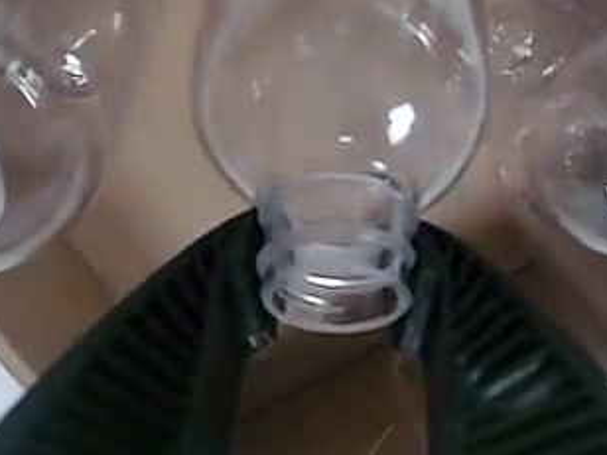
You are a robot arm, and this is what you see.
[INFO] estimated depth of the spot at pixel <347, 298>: 4.8in
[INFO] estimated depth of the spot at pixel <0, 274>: 7.5in
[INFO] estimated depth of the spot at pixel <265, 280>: 4.9in
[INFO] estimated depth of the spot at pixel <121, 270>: 9.0in
